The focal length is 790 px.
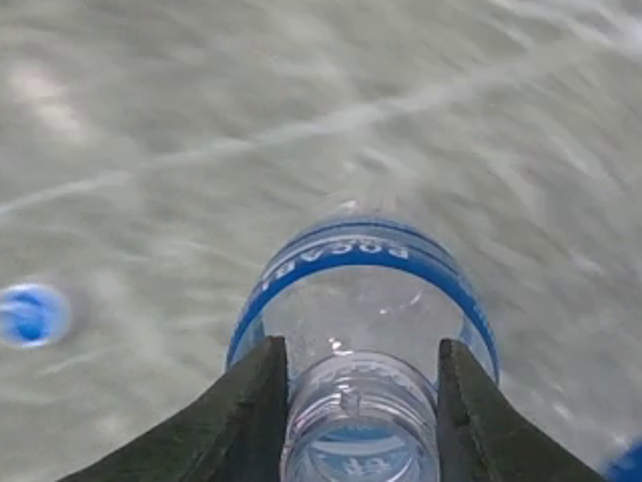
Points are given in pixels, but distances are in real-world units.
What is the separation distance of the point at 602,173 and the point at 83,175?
23.0 centimetres

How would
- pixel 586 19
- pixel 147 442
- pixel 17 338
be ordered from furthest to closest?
pixel 17 338
pixel 586 19
pixel 147 442

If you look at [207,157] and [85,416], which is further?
[85,416]

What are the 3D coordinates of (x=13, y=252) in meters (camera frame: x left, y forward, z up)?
(0.137, 0.365, -0.005)

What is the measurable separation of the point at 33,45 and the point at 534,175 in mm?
224

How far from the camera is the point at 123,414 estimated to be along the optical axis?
1.237 ft

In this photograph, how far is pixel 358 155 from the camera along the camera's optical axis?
1.145 feet

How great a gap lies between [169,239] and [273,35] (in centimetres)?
10.1

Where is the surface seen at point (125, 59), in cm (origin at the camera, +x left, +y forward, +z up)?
(8.3, 34.7, 7.7)

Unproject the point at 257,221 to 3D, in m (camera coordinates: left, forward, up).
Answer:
(0.028, 0.357, 0.008)

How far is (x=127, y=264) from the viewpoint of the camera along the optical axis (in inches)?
14.30

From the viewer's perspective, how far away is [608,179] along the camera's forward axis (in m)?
0.345

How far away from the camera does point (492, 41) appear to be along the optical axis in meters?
0.337

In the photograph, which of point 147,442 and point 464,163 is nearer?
point 147,442

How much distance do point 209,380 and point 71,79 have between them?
14.7 cm

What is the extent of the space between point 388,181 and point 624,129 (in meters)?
0.108

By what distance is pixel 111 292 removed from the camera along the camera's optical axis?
0.366 metres

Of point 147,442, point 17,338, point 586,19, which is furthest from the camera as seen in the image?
point 17,338

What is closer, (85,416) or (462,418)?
(462,418)

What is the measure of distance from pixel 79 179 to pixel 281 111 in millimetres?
94

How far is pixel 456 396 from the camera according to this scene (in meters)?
0.110

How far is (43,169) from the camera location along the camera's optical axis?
35.7 centimetres

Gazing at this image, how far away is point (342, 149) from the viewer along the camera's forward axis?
349 mm
